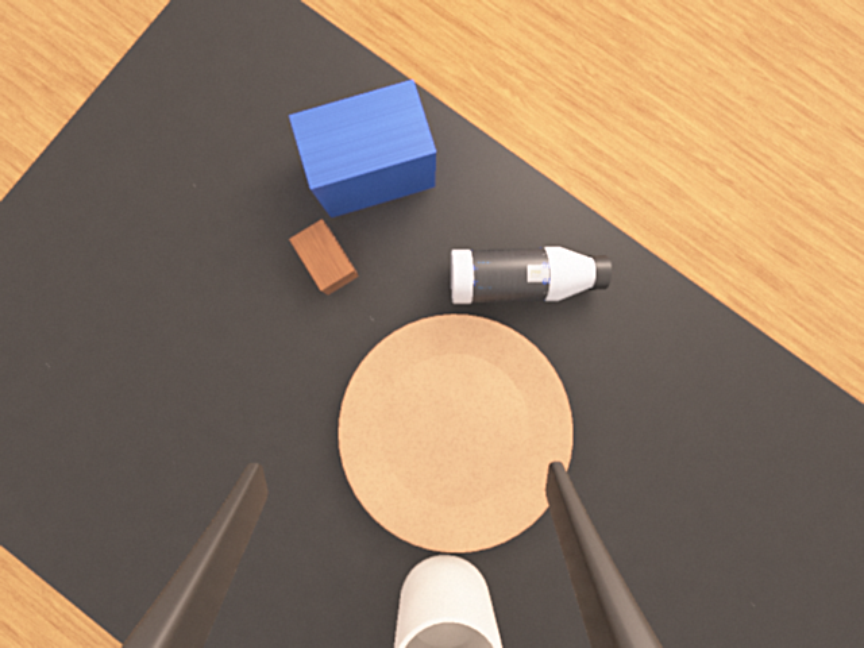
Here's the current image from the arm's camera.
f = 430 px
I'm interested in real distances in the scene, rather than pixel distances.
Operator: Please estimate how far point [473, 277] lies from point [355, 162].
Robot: 13.0 cm
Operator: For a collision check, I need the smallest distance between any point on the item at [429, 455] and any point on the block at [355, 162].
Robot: 11.8 cm
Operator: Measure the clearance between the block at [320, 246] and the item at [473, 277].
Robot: 8.6 cm
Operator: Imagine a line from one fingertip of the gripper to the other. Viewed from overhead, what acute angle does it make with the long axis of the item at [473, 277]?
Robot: 1 deg
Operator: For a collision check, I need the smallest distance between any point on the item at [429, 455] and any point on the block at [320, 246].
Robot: 6.3 cm
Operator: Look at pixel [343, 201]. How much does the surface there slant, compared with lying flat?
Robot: 90 deg
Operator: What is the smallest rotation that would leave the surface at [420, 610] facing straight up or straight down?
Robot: 90 deg
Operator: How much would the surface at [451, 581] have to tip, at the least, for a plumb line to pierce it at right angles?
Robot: 90 deg
